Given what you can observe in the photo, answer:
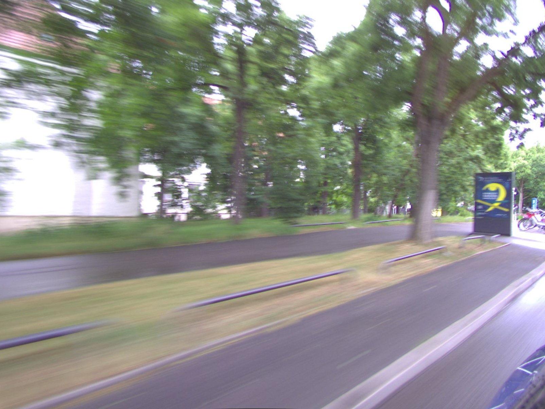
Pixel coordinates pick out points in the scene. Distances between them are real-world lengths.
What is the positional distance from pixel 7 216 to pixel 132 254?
1445 centimetres

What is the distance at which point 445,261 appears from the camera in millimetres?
7473

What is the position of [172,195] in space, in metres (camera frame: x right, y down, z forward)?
(-6.12, -0.52, 20.38)

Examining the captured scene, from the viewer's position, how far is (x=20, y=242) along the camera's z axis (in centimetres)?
711

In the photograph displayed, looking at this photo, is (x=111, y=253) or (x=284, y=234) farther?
(x=284, y=234)

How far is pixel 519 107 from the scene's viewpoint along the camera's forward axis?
12.5 metres

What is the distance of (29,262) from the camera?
629cm

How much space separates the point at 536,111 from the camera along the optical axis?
14190 millimetres

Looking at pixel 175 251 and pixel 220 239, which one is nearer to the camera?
pixel 175 251

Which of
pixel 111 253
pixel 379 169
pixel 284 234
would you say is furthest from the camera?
pixel 379 169

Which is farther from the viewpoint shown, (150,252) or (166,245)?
(166,245)

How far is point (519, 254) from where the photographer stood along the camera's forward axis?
934cm

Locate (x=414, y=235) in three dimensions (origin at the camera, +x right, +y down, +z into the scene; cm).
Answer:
(373, 79, 910)

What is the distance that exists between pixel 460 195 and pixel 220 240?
62.3 ft

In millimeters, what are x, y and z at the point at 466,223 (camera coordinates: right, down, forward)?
(10803, 1028, 19378)

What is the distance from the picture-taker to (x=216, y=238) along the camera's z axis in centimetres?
979

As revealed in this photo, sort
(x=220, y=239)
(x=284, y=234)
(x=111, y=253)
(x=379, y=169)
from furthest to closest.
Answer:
(x=379, y=169) > (x=284, y=234) > (x=220, y=239) > (x=111, y=253)

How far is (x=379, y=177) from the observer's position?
19.0 metres

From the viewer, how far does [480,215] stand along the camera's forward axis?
1513 cm

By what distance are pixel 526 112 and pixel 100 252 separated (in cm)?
1667

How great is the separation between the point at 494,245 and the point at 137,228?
1034cm

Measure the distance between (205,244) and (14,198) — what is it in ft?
47.3

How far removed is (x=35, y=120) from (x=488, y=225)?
1701cm
